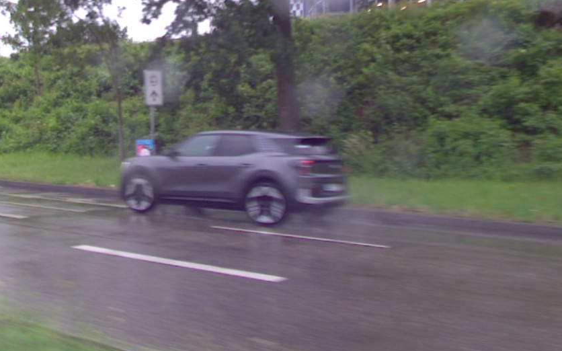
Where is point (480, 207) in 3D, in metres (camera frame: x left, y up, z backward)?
(-3.50, -0.52, -13.28)

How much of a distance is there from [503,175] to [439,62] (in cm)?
798

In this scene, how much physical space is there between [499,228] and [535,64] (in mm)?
12664

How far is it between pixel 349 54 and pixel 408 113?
6.39 metres

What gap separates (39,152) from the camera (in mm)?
26048

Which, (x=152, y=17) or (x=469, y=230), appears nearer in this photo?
(x=469, y=230)

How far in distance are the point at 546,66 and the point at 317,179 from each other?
14462mm

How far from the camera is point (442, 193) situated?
1563 cm

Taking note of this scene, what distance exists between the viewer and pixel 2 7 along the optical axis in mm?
32793

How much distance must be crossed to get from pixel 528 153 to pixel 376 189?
10.5m

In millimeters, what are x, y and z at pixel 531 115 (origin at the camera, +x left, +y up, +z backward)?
(-7054, 1768, -21308)

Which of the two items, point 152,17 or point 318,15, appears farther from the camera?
point 318,15

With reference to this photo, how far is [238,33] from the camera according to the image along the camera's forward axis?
21331 mm

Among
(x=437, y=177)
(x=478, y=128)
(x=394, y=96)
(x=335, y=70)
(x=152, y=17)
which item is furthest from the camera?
(x=335, y=70)

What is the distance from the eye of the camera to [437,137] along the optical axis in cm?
2021

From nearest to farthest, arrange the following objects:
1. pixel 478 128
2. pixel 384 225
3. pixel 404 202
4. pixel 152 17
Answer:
pixel 384 225
pixel 404 202
pixel 152 17
pixel 478 128

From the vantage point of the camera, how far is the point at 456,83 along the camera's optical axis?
23.2 meters

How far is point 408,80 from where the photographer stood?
24.4m

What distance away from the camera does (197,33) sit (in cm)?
1833

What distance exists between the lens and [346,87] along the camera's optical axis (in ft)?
84.2

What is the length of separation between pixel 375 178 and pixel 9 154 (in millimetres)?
19880

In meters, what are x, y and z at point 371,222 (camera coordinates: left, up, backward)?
(-1.48, -0.77, -12.23)

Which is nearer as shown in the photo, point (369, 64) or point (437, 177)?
point (437, 177)
